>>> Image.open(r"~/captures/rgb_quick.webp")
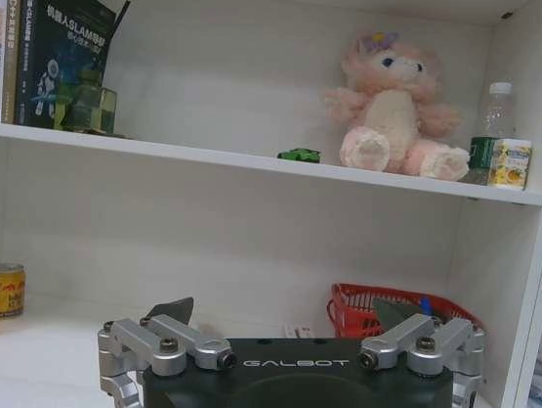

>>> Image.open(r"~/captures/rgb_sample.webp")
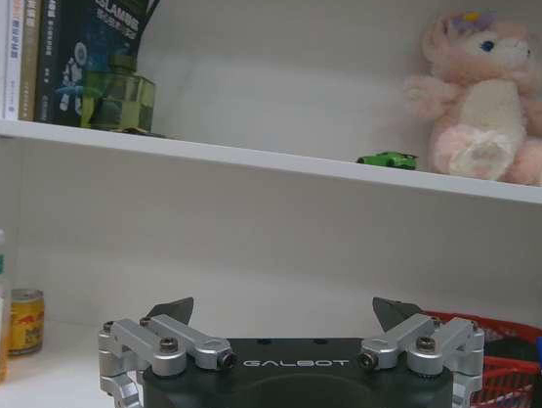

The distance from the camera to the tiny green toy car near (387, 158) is 49.5 cm.
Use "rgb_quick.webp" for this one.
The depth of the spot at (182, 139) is 80.1 cm.
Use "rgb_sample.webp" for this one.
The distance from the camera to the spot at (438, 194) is 68.3 cm.
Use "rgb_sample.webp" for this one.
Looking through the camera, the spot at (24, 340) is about 56.3 cm away.
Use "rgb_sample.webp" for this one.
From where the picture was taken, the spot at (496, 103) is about 55.3 cm away.
